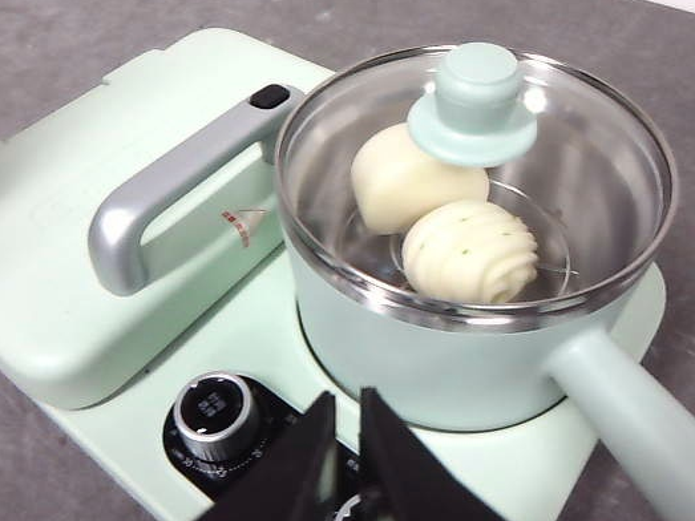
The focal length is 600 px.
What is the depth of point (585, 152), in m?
0.274
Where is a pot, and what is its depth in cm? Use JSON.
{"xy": [441, 350], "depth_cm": 21.2}
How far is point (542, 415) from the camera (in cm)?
26.6
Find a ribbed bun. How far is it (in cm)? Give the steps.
Position in the image: (471, 253)
Opposite edges: (401, 252), (536, 252)
Size in the image = 536 - 401 = 135 px
Actual size ≈ 5.6 cm
Distance = focal length · actual size / size in the image = 600 · 5.6 / 135 = 24.9 cm
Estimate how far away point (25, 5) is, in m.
0.639
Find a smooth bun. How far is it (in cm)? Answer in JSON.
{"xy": [400, 176], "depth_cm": 27.2}
